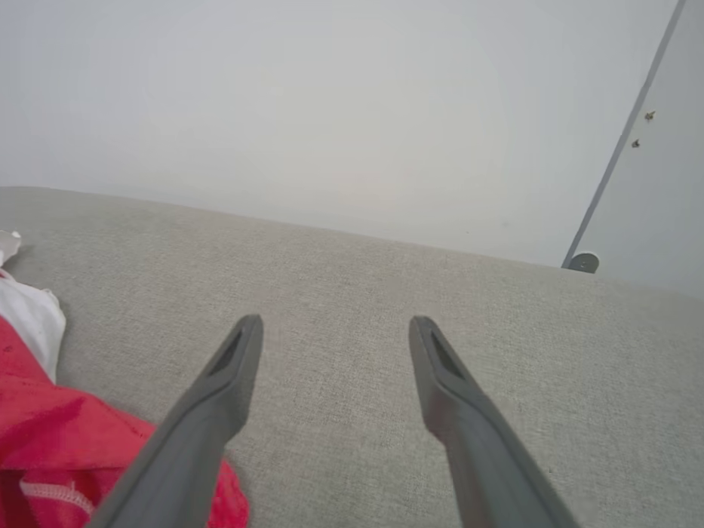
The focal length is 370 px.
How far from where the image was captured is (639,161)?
1.858 ft

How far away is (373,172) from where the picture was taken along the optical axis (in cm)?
58.9

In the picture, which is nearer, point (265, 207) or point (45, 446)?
point (45, 446)

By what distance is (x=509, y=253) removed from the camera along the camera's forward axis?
62.0 cm

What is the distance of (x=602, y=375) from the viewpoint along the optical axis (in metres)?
0.29

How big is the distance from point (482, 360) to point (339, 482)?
0.454ft

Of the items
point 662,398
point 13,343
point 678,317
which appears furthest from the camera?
point 678,317

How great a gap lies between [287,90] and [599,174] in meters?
0.45

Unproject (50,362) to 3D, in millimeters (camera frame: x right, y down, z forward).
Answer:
(-213, 70, 250)

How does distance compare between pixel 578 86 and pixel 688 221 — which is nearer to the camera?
pixel 578 86

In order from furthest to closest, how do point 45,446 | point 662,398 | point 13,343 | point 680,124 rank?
point 680,124, point 662,398, point 13,343, point 45,446

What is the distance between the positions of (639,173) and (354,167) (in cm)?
42.8

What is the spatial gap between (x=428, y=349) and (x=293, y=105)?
53.8 centimetres

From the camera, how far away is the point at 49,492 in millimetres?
176

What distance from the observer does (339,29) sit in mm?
479

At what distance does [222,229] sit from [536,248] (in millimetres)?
475

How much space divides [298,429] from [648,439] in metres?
0.23

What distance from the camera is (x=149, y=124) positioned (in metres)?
0.62

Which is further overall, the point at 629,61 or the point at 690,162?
the point at 690,162

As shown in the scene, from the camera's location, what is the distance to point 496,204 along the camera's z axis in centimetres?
57.9

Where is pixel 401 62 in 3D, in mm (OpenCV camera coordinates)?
(64, -264, 490)

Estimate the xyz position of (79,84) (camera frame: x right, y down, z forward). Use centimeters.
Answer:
(-45.9, -30.3, 59.5)

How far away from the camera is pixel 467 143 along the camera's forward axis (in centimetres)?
53.6
